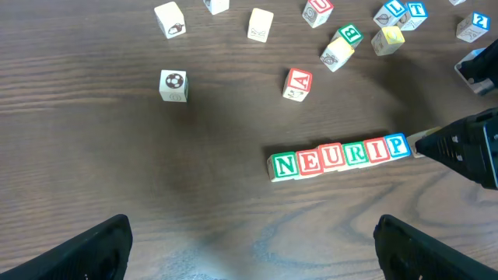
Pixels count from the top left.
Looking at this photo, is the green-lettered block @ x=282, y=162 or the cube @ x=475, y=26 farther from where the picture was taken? The cube
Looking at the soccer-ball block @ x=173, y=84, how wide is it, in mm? Approximately 34 mm
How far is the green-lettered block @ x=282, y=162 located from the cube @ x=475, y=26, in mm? Approximately 399 mm
